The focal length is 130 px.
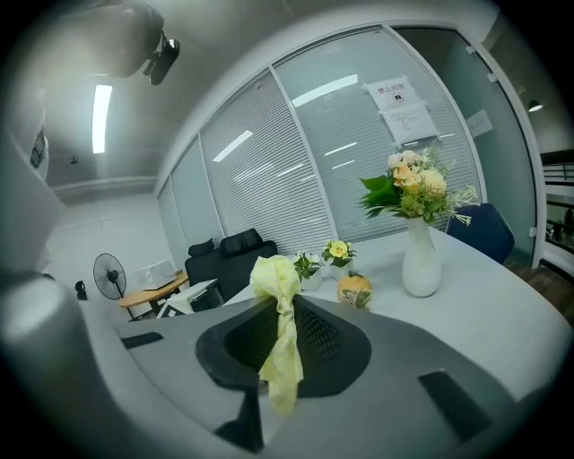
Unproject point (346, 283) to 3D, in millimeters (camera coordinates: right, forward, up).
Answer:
(171, 341, -154)

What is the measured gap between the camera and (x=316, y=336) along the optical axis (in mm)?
74

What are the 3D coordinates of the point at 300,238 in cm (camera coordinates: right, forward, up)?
(12.1, 101.1, -7.4)

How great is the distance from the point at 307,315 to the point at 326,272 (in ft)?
1.775

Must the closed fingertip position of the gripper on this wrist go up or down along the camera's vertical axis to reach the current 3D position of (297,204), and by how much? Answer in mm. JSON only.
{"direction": "up", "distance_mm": 224}

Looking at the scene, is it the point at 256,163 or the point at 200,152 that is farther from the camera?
the point at 200,152

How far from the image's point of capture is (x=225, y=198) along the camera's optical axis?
4.310 ft

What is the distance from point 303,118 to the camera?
32.24 inches

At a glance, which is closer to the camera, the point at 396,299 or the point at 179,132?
the point at 396,299

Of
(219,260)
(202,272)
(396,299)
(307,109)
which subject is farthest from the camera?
(202,272)

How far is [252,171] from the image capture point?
3.608ft

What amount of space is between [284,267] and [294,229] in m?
0.916

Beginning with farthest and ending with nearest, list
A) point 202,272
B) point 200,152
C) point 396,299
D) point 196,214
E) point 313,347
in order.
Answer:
point 196,214
point 200,152
point 202,272
point 396,299
point 313,347

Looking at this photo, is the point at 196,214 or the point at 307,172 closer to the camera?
the point at 307,172

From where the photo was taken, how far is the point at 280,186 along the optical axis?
3.316 ft

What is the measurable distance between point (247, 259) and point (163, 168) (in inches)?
107.44

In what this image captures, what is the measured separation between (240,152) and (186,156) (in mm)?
1175

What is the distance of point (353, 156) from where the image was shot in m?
0.742

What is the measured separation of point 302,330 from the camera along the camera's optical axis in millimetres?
89

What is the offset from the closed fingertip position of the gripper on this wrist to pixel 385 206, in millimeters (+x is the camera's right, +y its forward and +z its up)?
(225, 147, 100)

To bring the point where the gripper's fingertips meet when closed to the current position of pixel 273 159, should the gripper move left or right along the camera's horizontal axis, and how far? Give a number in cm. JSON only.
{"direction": "left", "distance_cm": 7.8}

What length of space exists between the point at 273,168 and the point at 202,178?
104.8 cm

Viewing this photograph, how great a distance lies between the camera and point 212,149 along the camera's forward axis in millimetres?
1295

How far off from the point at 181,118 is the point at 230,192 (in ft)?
5.919

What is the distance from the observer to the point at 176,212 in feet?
6.544

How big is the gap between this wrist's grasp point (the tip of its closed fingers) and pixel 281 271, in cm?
1.8

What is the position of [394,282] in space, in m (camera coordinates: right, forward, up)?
(0.341, 0.338, -0.171)
